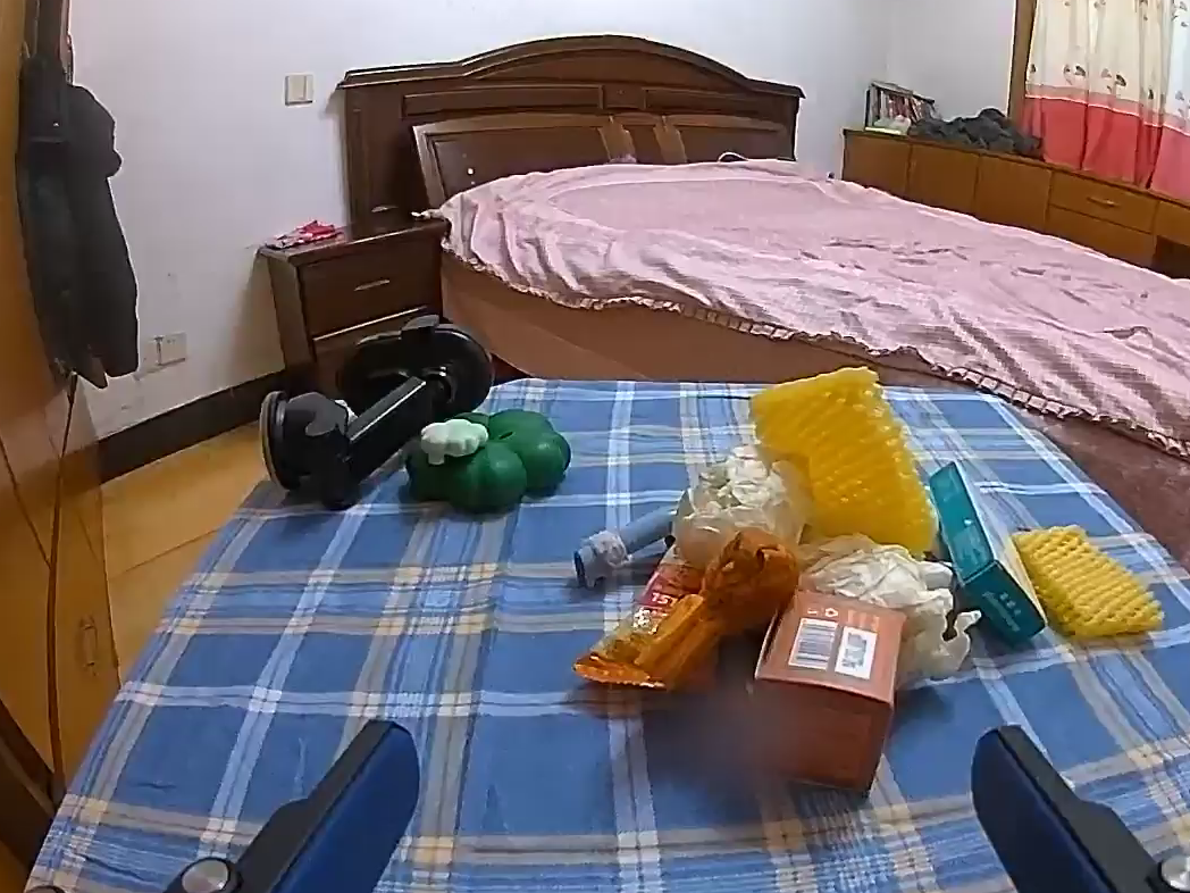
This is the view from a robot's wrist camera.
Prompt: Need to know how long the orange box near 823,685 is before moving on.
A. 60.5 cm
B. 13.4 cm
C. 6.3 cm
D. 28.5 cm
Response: C

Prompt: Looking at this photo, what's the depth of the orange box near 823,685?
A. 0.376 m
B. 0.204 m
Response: B

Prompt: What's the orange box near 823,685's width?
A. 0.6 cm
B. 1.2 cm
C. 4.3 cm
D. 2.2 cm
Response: C

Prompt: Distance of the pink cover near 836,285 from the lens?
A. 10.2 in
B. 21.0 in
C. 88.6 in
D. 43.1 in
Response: D

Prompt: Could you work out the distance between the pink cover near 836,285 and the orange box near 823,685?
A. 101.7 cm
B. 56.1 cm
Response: A

